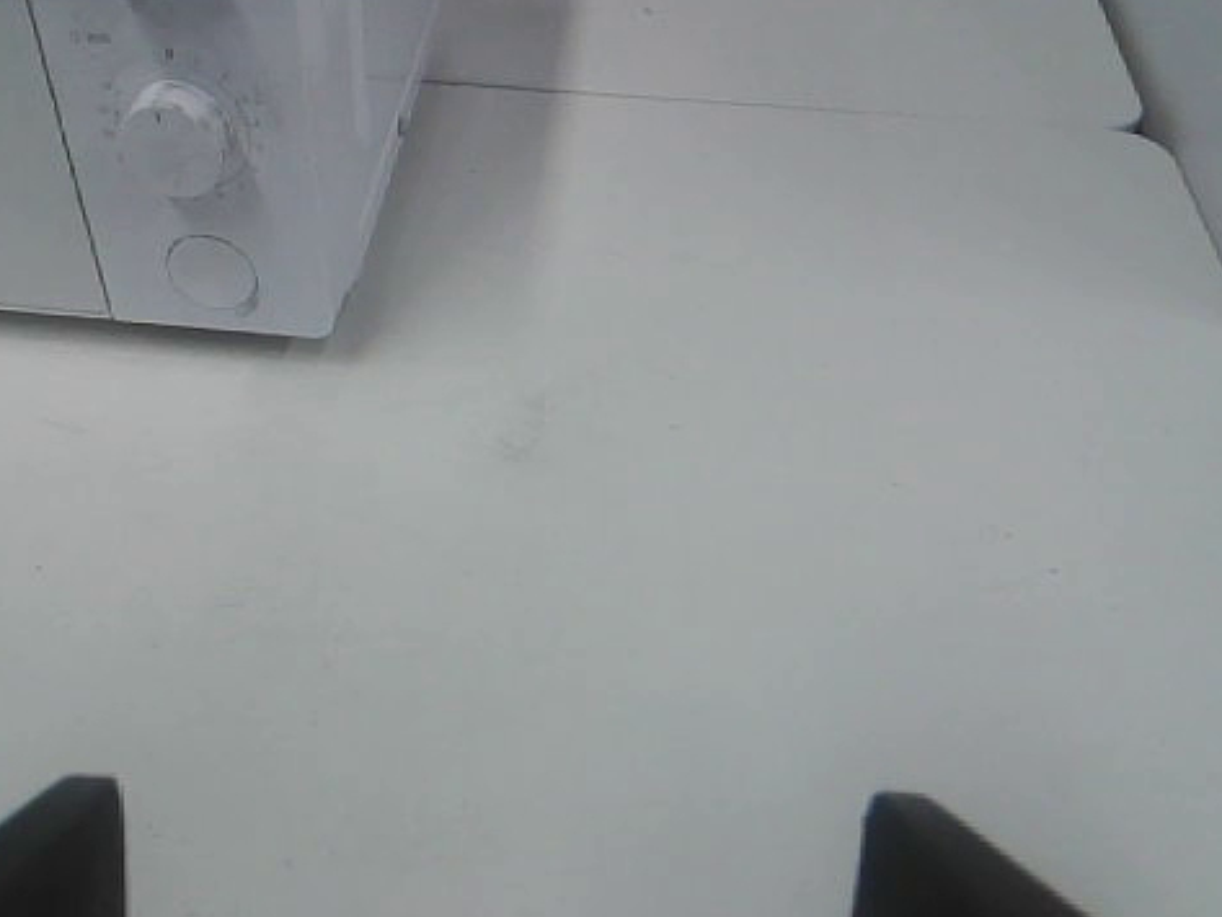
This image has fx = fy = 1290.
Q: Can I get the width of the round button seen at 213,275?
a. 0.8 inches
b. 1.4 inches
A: b
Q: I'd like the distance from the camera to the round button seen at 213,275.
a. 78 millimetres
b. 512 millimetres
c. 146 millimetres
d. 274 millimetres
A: b
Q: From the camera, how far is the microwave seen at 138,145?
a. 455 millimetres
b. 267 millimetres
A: a
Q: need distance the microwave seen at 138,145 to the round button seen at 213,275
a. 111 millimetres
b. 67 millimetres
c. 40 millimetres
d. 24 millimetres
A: b
